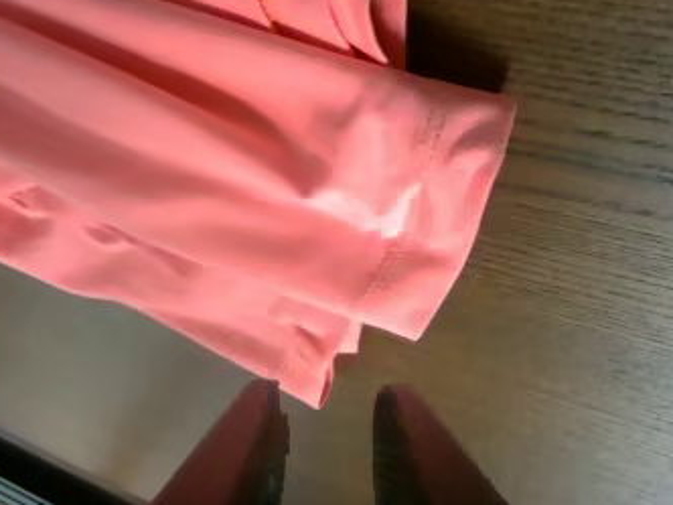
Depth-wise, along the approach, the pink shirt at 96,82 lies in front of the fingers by 9 centimetres.
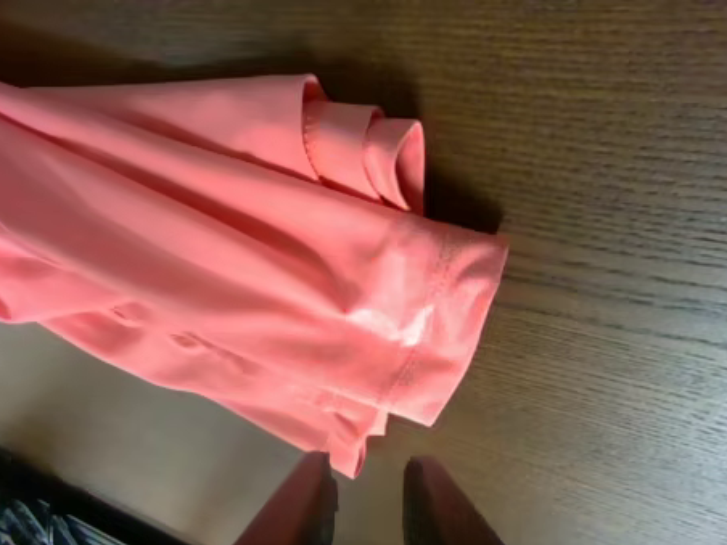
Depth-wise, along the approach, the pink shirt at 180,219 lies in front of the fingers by 10 centimetres.
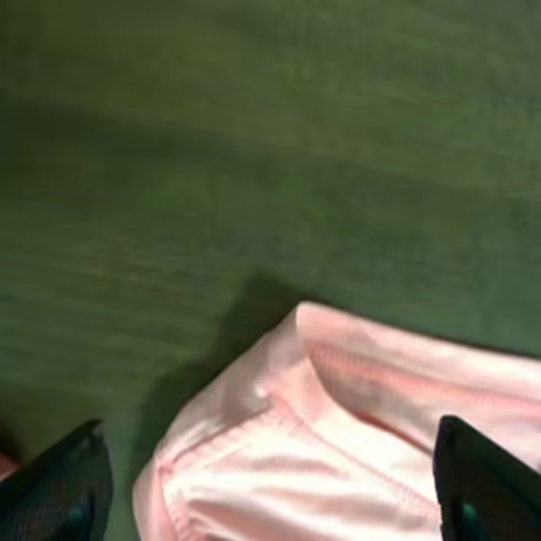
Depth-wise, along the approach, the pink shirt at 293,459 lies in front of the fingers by 6 centimetres.
